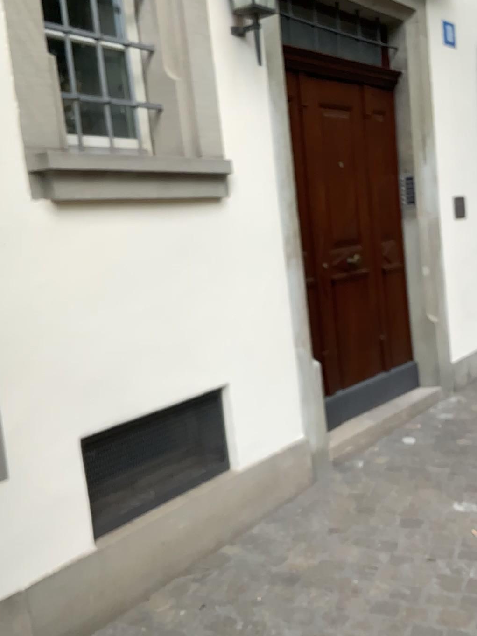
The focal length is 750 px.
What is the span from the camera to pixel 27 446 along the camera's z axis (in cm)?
230

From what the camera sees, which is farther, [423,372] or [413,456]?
[423,372]

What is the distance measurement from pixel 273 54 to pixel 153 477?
1.92 metres

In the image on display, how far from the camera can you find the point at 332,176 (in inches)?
166

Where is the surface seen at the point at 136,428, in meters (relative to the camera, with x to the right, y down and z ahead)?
(-0.37, 0.40, 2.74)

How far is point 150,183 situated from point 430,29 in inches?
105

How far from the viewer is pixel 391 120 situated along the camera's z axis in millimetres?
4625

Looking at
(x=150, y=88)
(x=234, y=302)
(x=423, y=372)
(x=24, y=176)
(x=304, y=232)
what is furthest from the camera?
(x=423, y=372)

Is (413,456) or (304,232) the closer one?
(413,456)

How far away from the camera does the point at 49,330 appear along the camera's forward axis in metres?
2.38

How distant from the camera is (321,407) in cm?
404

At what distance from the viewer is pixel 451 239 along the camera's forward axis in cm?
485

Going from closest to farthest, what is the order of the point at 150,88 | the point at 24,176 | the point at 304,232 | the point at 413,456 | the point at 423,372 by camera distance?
the point at 24,176 < the point at 150,88 < the point at 413,456 < the point at 304,232 < the point at 423,372

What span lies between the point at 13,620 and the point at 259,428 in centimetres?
139

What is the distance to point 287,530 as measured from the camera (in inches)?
119

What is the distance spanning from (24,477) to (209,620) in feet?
2.44

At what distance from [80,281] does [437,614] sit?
1540 millimetres

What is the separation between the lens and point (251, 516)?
3179 millimetres

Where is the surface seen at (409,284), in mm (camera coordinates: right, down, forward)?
(1077, -207, 4705)

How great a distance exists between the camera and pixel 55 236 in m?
2.41

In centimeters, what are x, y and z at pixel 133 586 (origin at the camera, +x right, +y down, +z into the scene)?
(-36, 91, 259)

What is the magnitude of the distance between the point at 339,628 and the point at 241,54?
2325mm
